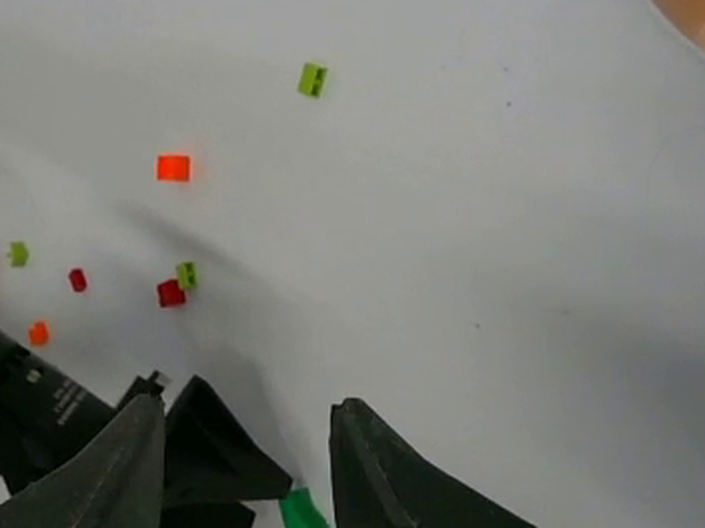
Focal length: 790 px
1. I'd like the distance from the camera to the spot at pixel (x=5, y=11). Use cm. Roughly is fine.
66
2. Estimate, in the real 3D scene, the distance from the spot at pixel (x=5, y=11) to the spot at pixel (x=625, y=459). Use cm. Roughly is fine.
61
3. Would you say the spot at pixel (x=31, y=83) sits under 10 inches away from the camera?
no
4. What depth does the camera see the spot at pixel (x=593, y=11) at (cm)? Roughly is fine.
31
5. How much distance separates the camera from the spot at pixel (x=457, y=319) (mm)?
357
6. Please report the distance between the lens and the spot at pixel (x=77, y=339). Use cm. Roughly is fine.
59
